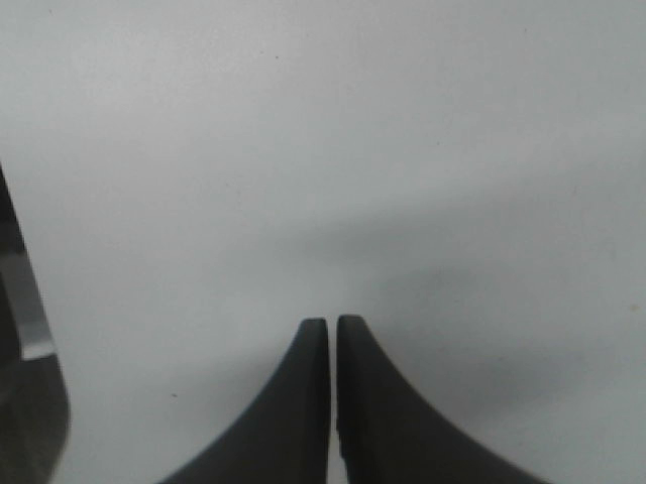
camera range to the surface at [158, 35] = 7.7 inches
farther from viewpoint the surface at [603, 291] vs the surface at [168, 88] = the surface at [603, 291]
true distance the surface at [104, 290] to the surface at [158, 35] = 4.2 inches
